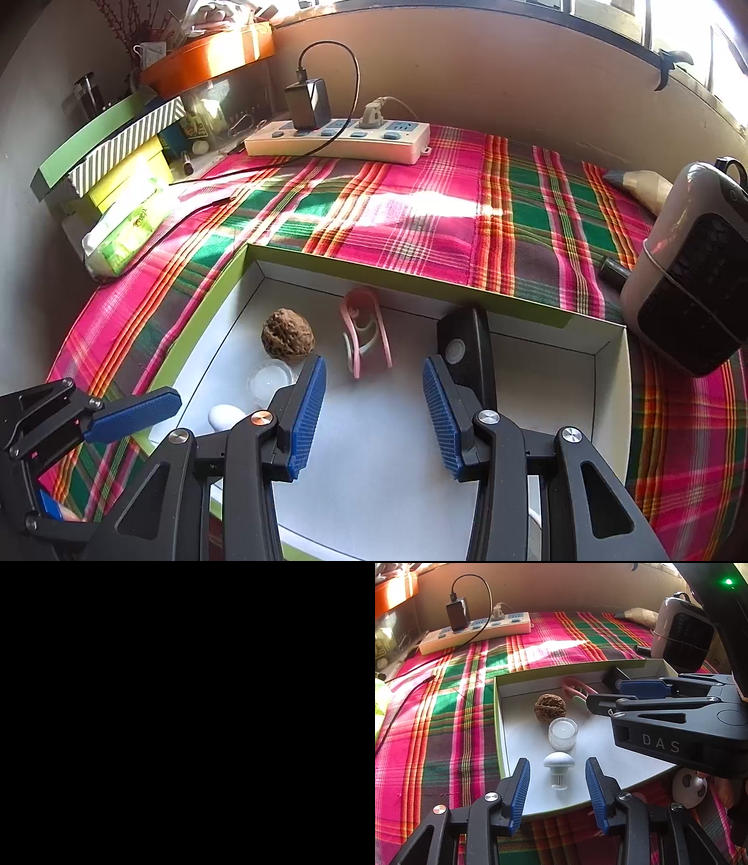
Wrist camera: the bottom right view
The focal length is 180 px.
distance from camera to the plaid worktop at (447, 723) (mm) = 180
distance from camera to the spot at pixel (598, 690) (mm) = 224
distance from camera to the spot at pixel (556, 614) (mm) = 419
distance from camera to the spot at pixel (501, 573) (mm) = 365
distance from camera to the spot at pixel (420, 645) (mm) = 275
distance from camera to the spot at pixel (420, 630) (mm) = 383
